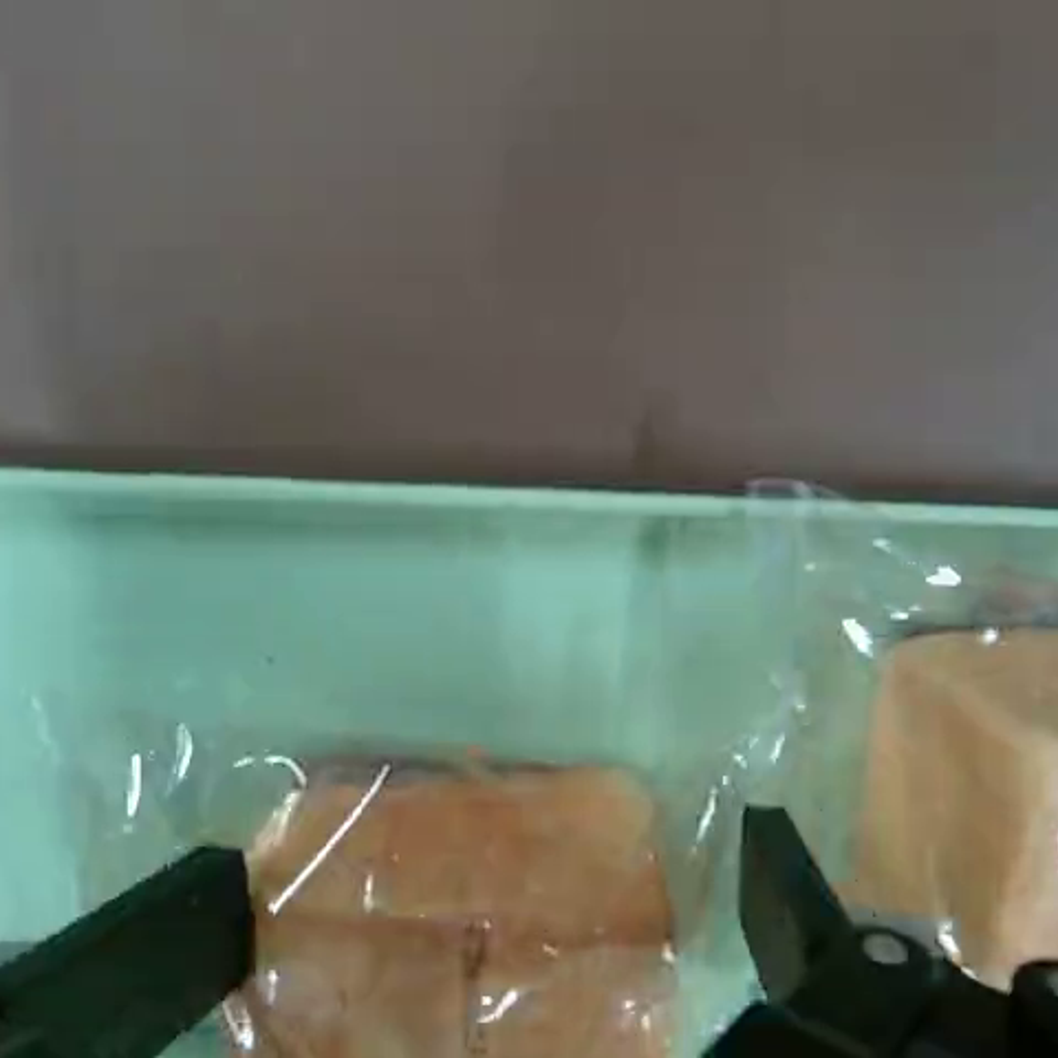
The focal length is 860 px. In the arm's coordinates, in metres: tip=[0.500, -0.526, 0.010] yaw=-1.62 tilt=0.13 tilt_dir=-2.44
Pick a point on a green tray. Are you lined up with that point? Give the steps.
Green tray: at (9, 640)
Where the gripper would land: (496, 818)
Offset right in the image ≈ -0.087 m
Offset up in the image ≈ 0.033 m
Image right, in the arm's axes = (cos(yaw), sin(yaw)) = (cos(-1.62), sin(-1.62)) = (-0.049, -0.999)
Image up, in the arm's axes = (-sin(yaw), cos(yaw)) = (0.999, -0.049)
Move = offset right * image right + offset up * image up = -0.087 * (-0.049, -0.999) + 0.033 * (0.999, -0.049) = (0.037, 0.085) m
Goal = tip + move = (0.500, -0.526) + (0.037, 0.085) = (0.537, -0.441) m
Distance to move = sqrt(0.037^2 + 0.085^2) = 0.093 m
Lined up (within 0.02 m)? 0.093 >= 0.02, so no
